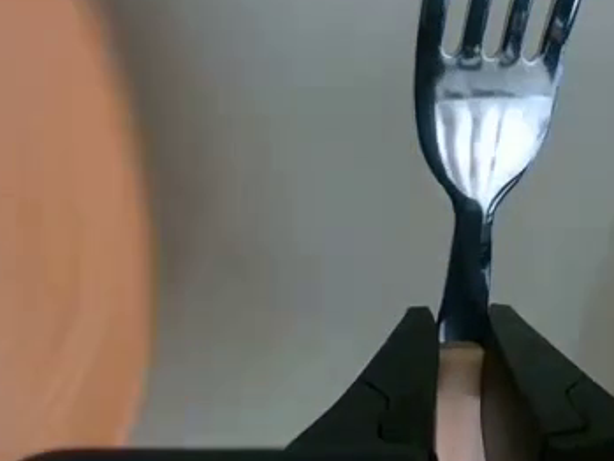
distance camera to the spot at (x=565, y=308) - 14 centimetres
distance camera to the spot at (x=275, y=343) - 16 centimetres
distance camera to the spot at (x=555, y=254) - 14 centimetres
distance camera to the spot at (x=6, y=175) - 15 centimetres
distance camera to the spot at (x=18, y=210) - 15 centimetres
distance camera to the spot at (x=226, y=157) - 14 centimetres
